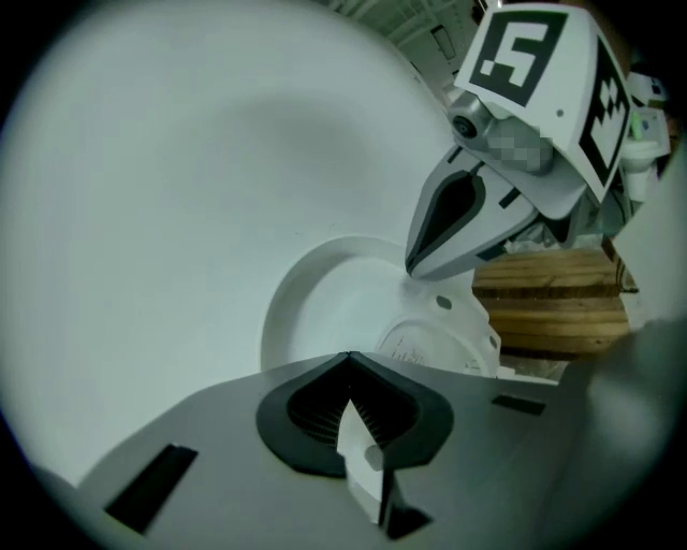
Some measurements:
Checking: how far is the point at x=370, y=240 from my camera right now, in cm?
About 22.3 cm
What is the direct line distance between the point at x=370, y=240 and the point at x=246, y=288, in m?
About 0.178 m
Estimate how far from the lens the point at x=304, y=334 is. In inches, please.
About 6.9 in
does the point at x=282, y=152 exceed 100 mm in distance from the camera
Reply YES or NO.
YES
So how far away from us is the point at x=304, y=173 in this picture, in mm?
About 243 mm
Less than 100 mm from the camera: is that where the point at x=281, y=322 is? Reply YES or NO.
NO
